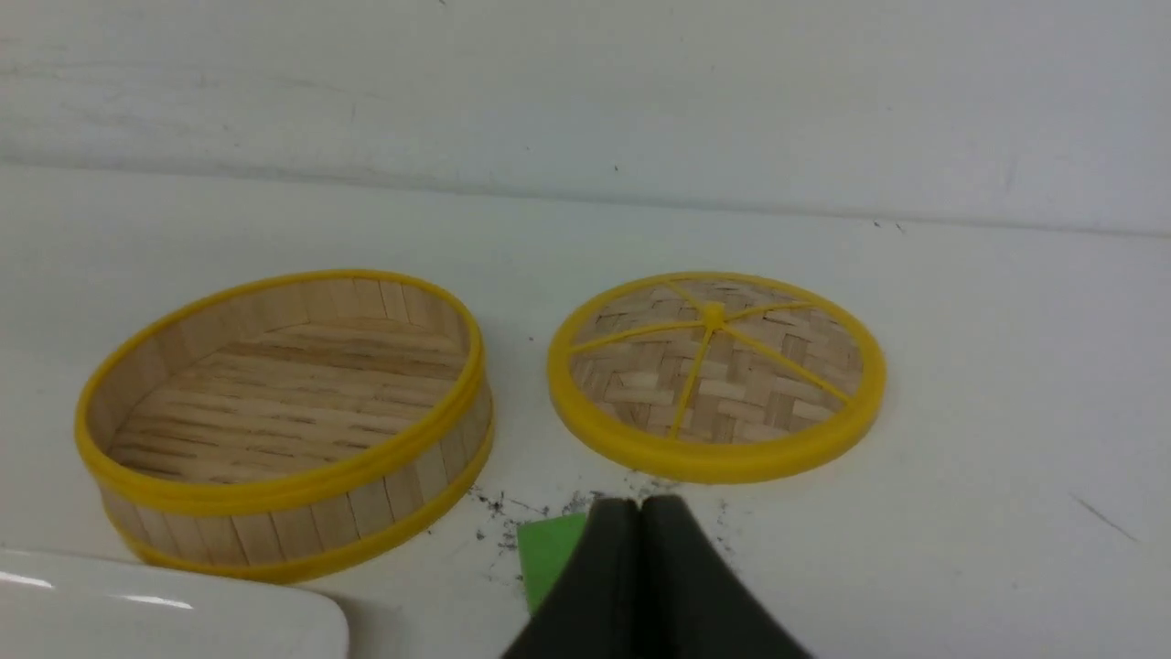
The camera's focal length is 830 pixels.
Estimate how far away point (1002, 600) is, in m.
0.391
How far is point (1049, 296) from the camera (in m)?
0.614
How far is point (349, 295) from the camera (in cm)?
56.5
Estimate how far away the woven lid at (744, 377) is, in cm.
51.2
